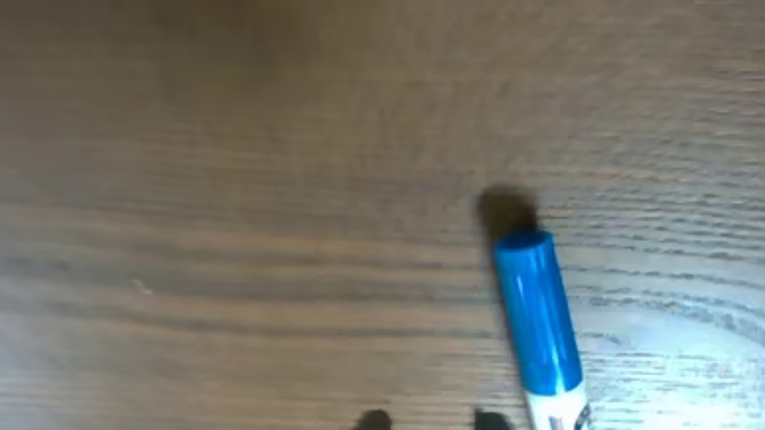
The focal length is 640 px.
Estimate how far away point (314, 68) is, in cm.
14.7
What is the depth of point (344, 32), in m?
0.144
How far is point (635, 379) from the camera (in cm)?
16.9
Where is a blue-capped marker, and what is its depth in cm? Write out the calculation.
Location: (535, 304)
Opposite edges: (528, 405), (584, 393)
Size in pixels = √((584 - 528)² + (405 - 393)²) = 57 px
Real size ≈ 1.4 cm
Distance from the camera = focal length × real size / size in pixels = 640 × 1.4 / 57 = 15.7 cm
